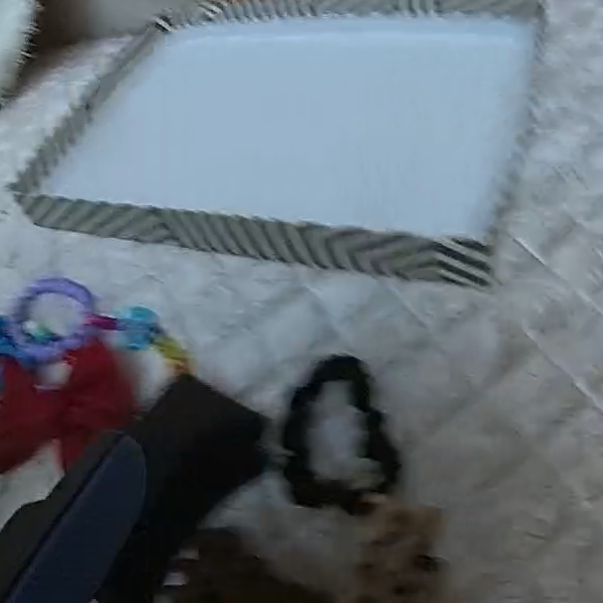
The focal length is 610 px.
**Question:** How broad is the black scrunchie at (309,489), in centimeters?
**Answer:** About 4.4 cm.

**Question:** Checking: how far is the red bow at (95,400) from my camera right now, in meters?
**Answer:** About 0.260 m.

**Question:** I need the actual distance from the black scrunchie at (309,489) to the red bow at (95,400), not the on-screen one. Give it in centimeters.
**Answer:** About 11.5 cm.

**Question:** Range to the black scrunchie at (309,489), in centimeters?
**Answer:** About 23.0 cm.

